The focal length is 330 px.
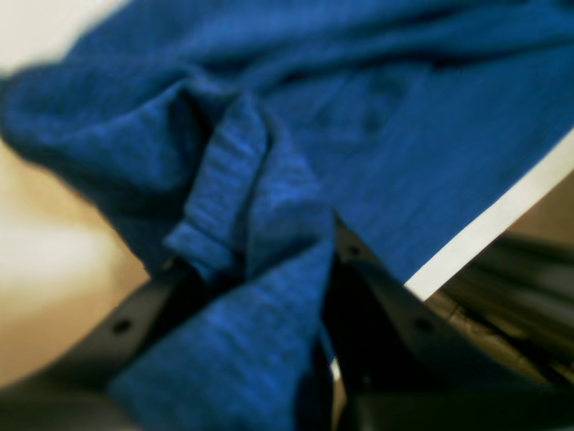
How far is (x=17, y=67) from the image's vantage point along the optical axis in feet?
0.44

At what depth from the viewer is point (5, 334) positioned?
15.1 cm

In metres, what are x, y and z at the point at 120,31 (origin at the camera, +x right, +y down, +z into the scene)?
(-0.068, -0.076, 0.131)

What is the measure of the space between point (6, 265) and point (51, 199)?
39 millimetres

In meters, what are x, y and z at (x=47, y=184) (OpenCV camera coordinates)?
(-0.109, -0.014, 0.143)

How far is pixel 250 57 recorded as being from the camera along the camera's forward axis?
0.14 meters

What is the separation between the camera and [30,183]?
14.2 centimetres

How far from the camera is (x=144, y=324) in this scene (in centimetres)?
6.6

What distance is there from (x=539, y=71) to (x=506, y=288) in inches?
6.24

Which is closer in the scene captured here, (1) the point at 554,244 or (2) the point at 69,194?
(2) the point at 69,194

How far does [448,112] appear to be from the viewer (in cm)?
16.8

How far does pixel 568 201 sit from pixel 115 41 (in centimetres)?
123.4

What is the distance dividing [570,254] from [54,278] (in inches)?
12.73

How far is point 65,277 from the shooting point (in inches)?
5.97

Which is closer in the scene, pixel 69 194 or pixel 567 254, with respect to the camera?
pixel 69 194

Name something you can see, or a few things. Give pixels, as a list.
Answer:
- t-shirt (259, 197)

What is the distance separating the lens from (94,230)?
14.9 cm
